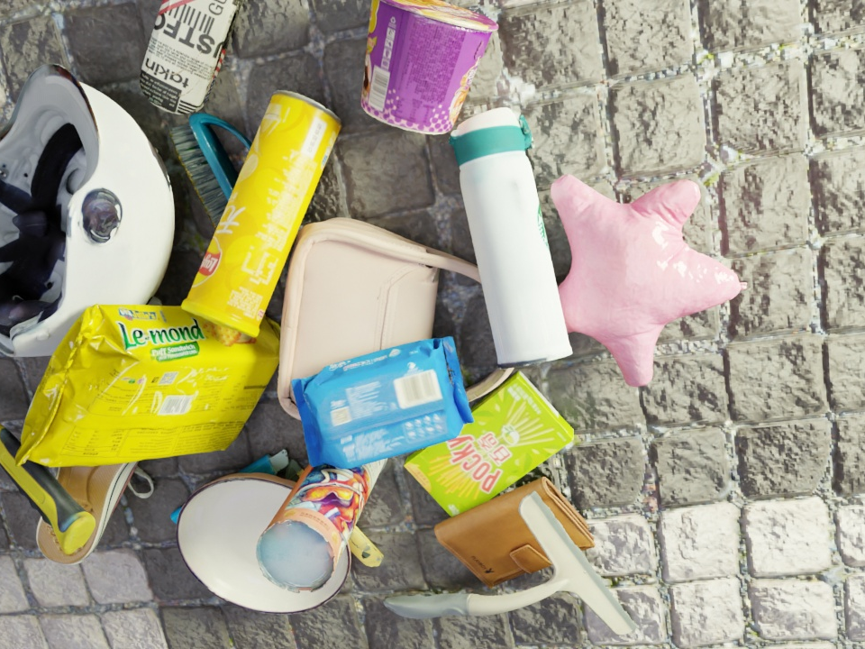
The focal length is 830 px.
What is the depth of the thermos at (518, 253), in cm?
73.3
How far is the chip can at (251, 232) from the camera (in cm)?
74.2
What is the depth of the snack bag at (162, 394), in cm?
77.7
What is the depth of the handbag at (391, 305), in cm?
79.7
